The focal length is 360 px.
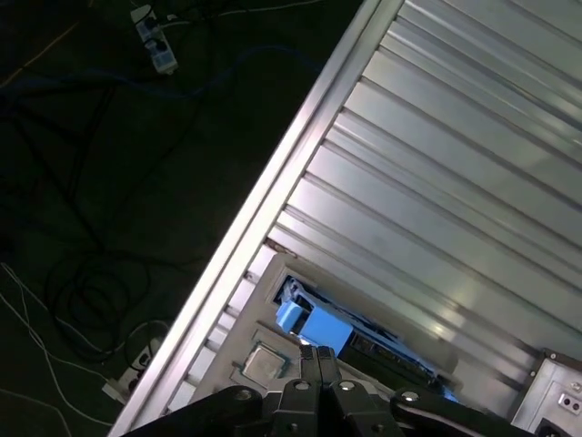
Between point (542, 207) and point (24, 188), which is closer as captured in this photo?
point (542, 207)

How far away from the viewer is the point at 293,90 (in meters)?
1.21

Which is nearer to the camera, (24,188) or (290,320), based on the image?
(290,320)

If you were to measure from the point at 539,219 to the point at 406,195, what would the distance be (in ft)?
0.48

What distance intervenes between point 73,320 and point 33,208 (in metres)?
0.39

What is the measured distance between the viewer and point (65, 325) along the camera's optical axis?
116.8 centimetres

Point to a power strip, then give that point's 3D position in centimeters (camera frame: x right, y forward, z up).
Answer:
(155, 50), at (-44.6, 117.0, 56.6)

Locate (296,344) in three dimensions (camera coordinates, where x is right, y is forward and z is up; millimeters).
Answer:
(6, 348, -117)

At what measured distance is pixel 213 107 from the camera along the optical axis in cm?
119.8

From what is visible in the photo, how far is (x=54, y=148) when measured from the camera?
1.17 metres

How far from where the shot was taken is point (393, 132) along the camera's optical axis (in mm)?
379

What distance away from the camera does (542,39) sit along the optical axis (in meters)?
0.39

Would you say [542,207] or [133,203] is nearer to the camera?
[542,207]

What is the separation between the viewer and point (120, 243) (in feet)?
3.85

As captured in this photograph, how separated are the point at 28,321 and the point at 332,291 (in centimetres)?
122.8

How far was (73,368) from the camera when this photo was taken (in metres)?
1.16

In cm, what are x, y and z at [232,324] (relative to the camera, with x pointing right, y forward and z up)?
(-5.9, 36.2, -10.2)

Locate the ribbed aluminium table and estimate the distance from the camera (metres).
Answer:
(436, 182), 0.378 metres

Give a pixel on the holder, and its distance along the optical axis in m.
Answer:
(244, 330), 0.356 m

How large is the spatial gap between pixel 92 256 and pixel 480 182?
117.2 centimetres
